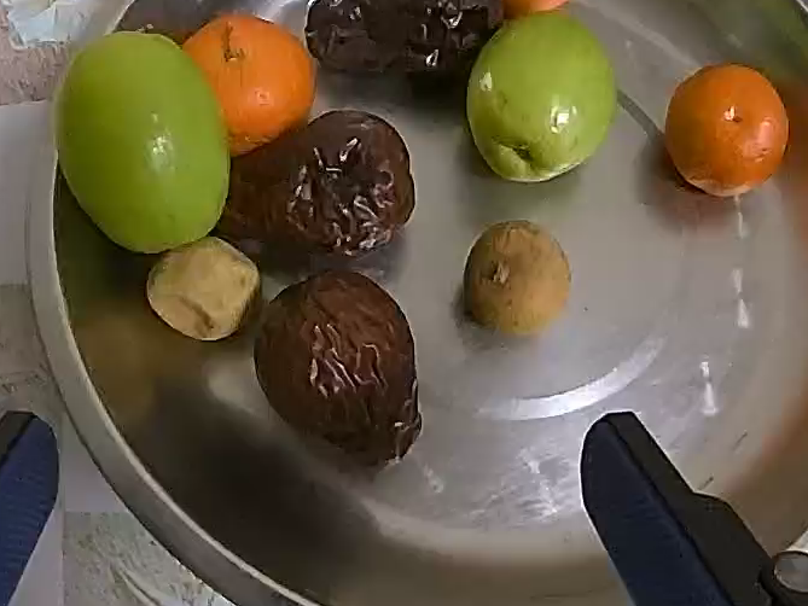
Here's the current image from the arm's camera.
1. The small brownish round fruit at 515,266: how wide in centimetres?
2.5 cm
